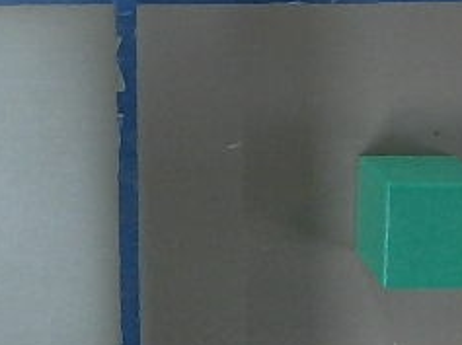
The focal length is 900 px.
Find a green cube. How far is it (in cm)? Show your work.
Location: (423, 207)
Endpoints: (424, 156), (424, 287)
Apparent size = 287 − 156 = 131 px
Real size ≈ 6.2 cm
Distance from the camera = focal length × real size ÷ apparent size = 900 × 6.2 ÷ 131 = 42.6 cm
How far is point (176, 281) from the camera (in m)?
0.447
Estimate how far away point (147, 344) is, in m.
0.451
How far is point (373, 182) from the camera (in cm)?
41.9
